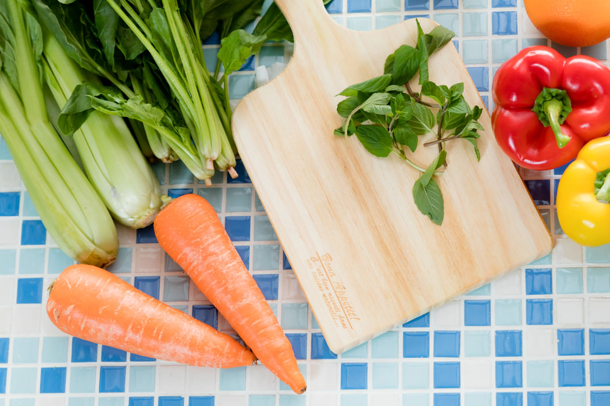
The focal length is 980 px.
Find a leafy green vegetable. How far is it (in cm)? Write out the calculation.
Location: (411, 115)
Edges: (396, 50), (439, 223)
Apparent size = sqrt((439 - 396)^2 + (223 - 50)^2) = 178 px
True size ≈ 13.2 cm
Distance from the camera = focal length * true size / apparent size = 980 * 13.2 / 178 = 72.7 cm
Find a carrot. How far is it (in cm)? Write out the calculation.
Location: (135, 322)
Edges: (50, 290), (250, 363)
Apparent size = sqrt((250 - 50)^2 + (363 - 290)^2) = 213 px
True size ≈ 16.0 cm
Distance from the camera = focal length * true size / apparent size = 980 * 16.0 / 213 = 73.6 cm
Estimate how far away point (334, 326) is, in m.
0.73
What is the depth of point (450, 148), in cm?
74.0
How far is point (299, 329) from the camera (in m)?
0.75
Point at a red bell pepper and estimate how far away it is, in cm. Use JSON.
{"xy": [551, 106], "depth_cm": 69.4}
